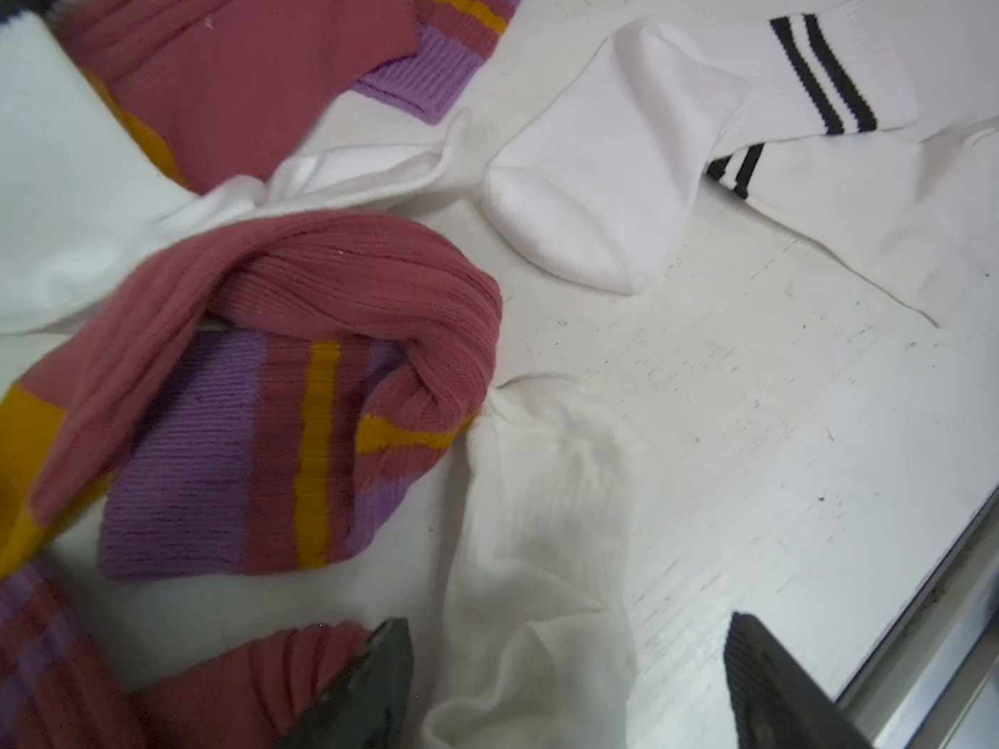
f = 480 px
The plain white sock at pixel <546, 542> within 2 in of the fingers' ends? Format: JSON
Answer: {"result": false}
